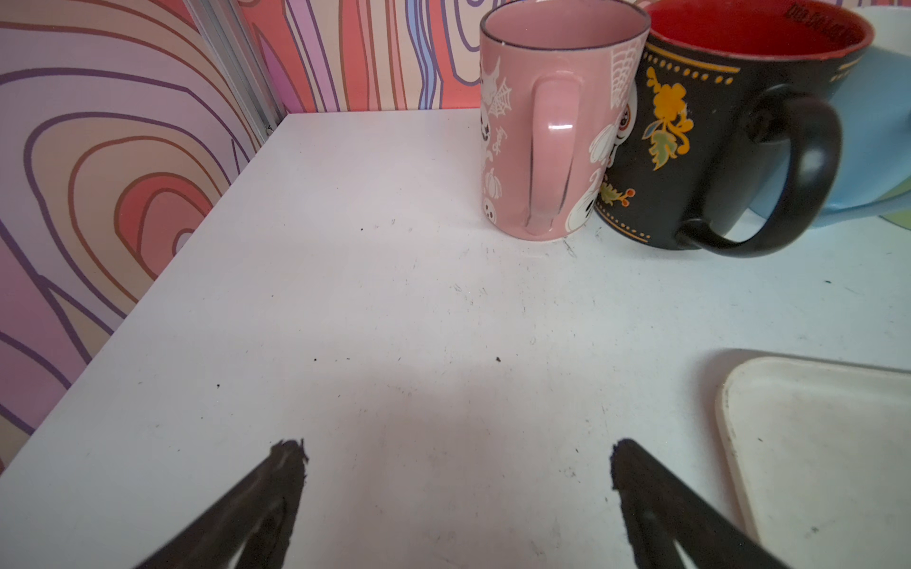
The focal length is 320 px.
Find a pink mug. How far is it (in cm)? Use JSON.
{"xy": [561, 50], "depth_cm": 14.1}
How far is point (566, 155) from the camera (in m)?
0.134
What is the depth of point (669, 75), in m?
0.161
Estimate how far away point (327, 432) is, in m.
0.167
